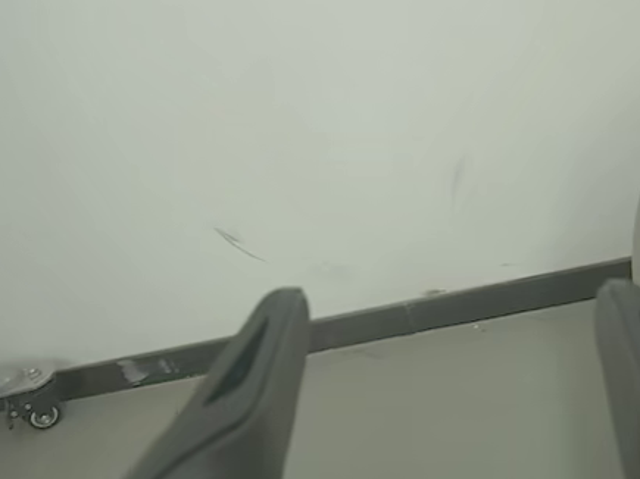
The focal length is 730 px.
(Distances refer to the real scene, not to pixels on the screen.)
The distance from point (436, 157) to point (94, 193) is thirty-eight centimetres.
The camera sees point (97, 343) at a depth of ninety-eight centimetres.
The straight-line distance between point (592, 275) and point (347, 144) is thirty-two centimetres.
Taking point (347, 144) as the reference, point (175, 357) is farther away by nineteen centimetres.
